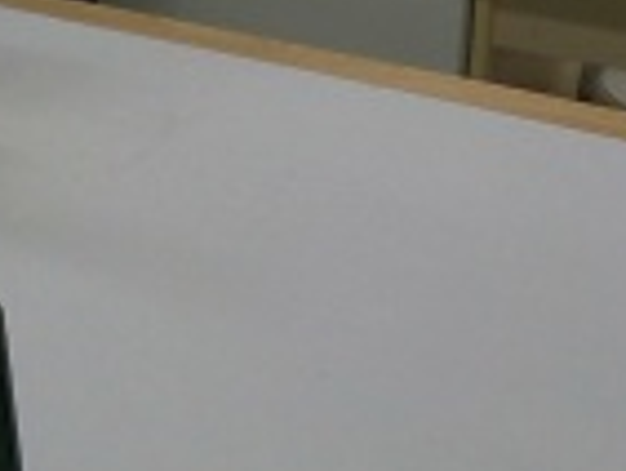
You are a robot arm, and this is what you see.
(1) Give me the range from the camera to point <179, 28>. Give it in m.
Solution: ~0.587 metres
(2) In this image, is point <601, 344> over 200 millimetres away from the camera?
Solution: Yep
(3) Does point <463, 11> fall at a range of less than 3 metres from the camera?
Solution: Yep
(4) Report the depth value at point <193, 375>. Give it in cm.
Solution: ~26.3 centimetres
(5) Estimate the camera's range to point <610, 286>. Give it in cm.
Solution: ~31.0 centimetres
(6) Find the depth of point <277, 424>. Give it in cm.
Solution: ~24.4 centimetres
